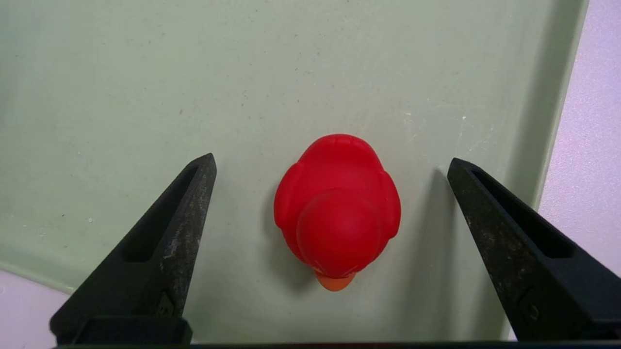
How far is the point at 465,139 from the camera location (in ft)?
0.440

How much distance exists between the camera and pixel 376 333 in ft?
0.410

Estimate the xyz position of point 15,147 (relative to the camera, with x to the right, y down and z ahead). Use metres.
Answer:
(-0.134, -0.013, 0.141)

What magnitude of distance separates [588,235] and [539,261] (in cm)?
8.2

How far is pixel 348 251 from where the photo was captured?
3.51 inches

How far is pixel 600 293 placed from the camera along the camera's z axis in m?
0.066

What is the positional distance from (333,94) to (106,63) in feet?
0.352

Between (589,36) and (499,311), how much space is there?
129 millimetres

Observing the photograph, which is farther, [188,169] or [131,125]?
[131,125]

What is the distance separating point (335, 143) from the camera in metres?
0.113

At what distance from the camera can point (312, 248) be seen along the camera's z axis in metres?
0.092

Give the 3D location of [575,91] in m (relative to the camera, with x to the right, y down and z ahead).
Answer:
(0.117, -0.038, 0.137)

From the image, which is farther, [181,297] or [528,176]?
[528,176]

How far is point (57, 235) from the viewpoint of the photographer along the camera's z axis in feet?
0.443

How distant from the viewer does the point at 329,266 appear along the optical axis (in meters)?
0.091

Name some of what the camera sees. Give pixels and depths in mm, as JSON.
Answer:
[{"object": "duck", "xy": [337, 208], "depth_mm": 92}]

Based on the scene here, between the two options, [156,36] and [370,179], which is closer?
[370,179]

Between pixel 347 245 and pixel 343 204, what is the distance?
12 millimetres
